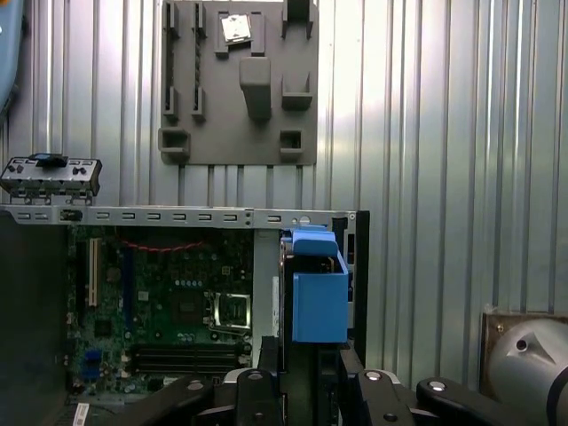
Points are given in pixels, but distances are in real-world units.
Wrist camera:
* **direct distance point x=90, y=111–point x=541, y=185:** 62.9 cm.
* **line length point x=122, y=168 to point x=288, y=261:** 41.3 cm.
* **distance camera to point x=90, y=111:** 46.9 cm.
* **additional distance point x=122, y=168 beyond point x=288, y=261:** 34.0 cm.
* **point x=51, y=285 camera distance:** 42.5 cm.
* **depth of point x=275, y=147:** 47.0 cm.
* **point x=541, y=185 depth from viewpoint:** 48.5 cm.
